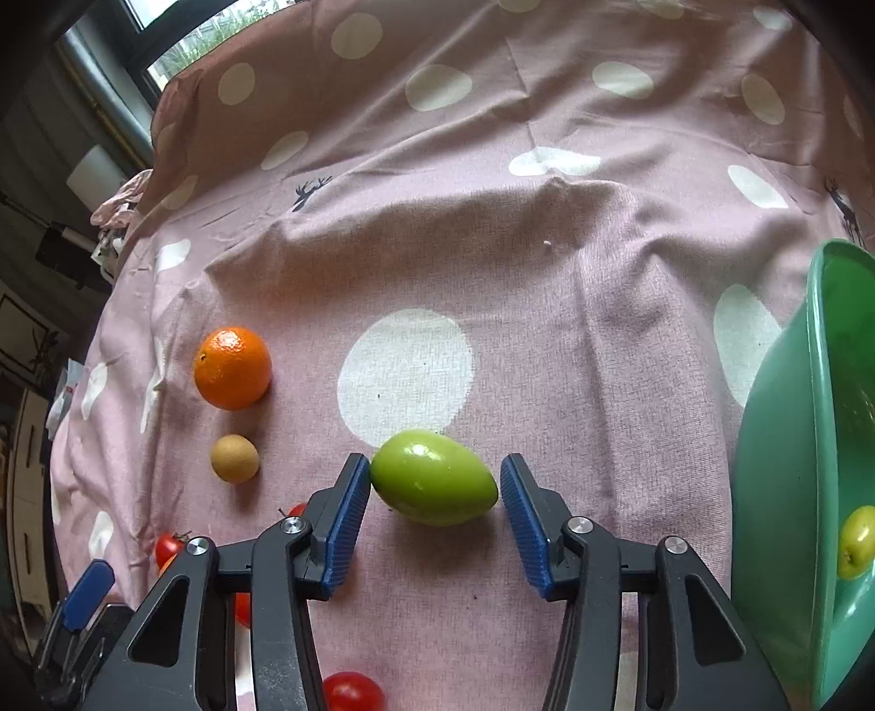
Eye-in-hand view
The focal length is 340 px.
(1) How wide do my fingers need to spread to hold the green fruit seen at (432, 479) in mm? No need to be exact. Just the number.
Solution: 44
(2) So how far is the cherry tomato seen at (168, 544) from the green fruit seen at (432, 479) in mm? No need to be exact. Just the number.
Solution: 162
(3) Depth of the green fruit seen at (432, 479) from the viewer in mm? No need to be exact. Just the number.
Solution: 107
